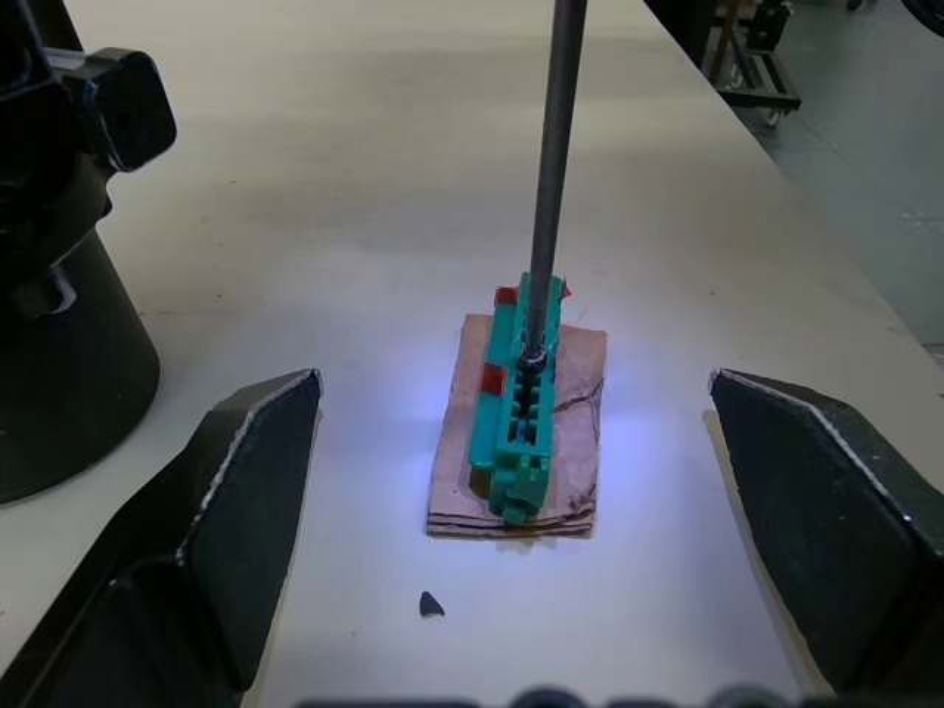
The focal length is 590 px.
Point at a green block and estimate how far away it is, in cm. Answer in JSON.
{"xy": [512, 434], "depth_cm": 9.1}
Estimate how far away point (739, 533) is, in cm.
9.4
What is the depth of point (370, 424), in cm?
10.9
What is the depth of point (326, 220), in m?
0.159
